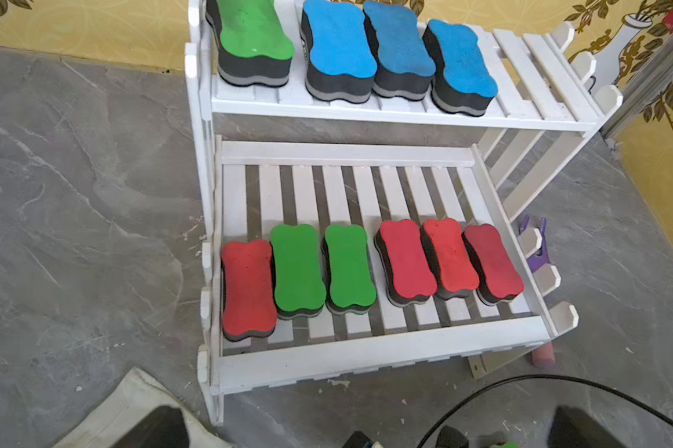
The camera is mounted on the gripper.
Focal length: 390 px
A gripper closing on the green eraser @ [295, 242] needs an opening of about 0.035 metres.
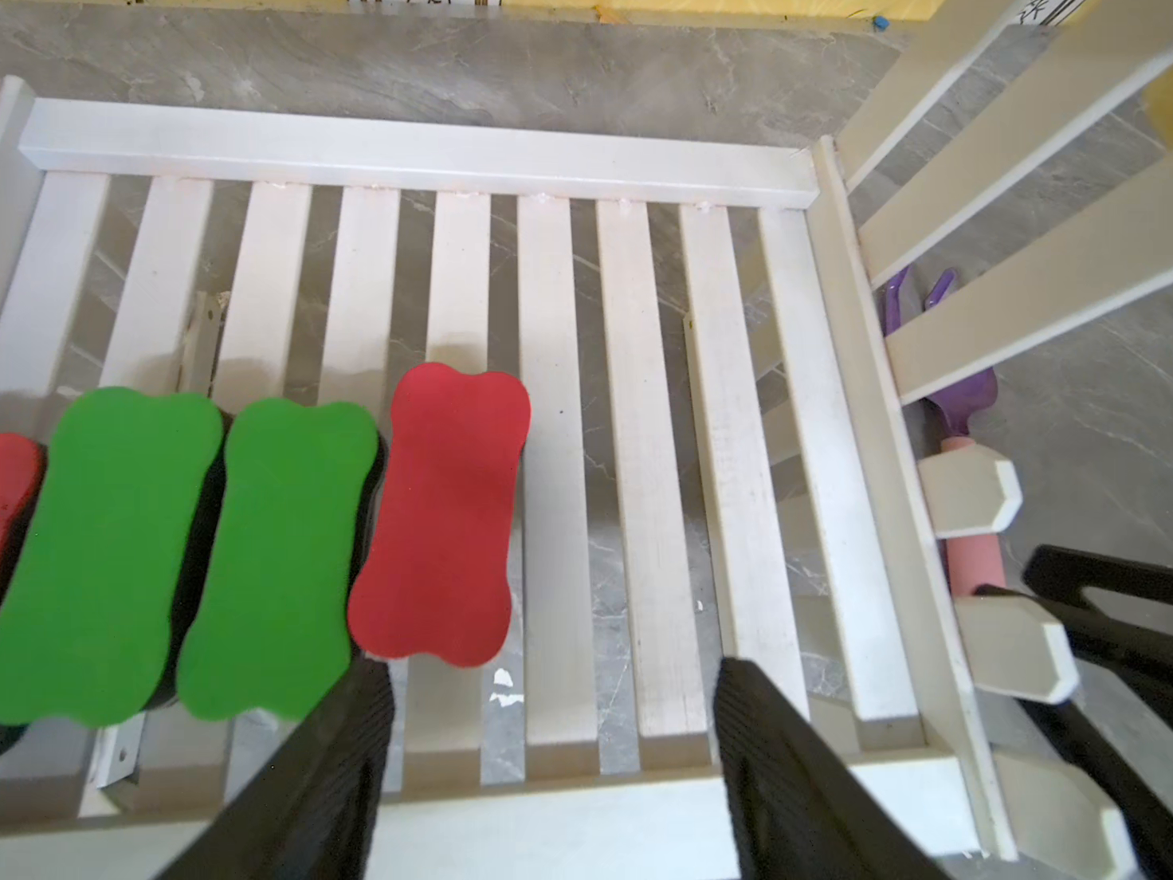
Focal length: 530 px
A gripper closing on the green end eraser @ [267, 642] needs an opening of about 0.033 metres.
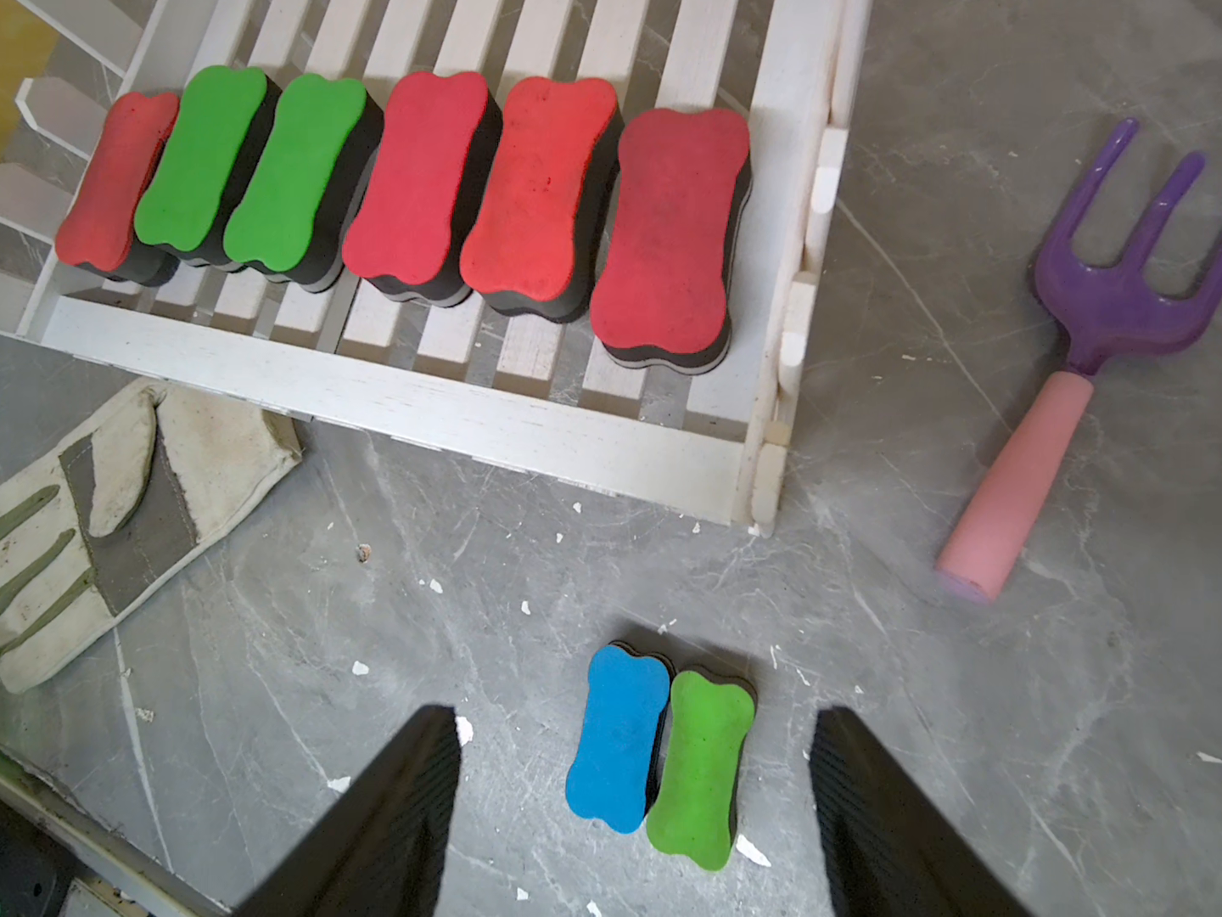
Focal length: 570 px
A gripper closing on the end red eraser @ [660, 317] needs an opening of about 0.034 metres.
